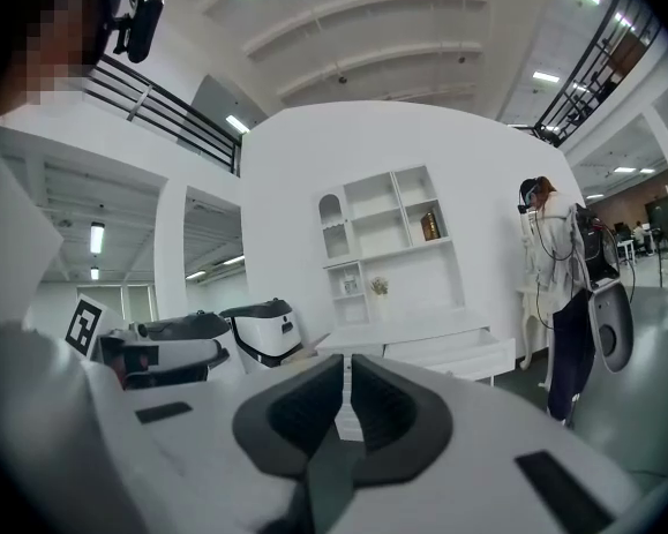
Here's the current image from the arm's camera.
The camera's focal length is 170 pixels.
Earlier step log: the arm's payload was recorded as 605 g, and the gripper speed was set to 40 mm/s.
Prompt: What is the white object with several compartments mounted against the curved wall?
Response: A shelving unit.

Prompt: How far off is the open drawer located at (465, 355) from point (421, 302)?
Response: 0.78 metres

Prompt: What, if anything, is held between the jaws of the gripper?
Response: The gripper is not holding anything.

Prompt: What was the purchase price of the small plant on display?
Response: The photo cannot show that.

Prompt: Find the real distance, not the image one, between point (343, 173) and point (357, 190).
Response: 0.29 metres

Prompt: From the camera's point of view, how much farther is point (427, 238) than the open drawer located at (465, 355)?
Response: 0.71 metres

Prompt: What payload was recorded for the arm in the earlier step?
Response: The recorded payload was 605 g.

